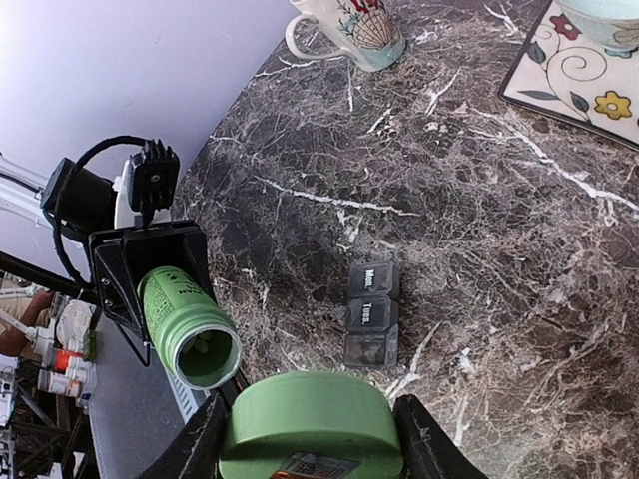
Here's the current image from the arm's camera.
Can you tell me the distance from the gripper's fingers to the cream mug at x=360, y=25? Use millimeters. 391mm
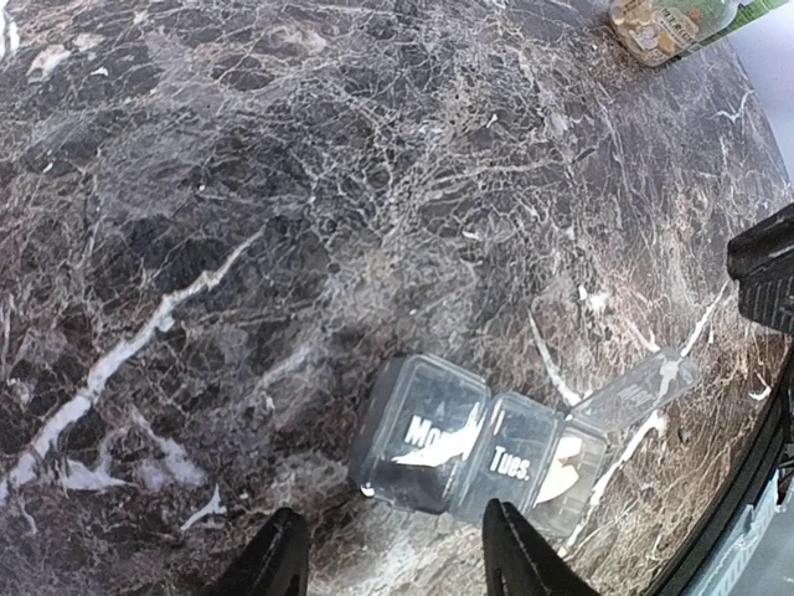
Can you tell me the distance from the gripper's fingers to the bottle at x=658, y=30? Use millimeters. 278mm
